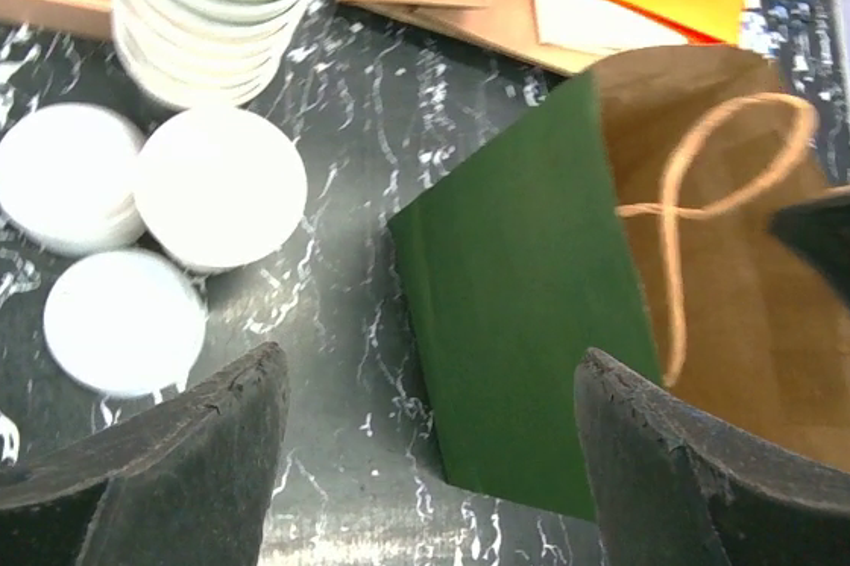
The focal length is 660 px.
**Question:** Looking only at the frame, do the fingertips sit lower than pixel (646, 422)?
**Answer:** no

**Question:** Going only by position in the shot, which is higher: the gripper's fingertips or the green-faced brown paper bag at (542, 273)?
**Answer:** the green-faced brown paper bag at (542, 273)

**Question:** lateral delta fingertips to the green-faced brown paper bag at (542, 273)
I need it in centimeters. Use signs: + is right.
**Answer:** 5.3

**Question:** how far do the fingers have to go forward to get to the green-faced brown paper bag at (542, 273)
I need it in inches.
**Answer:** 5.0

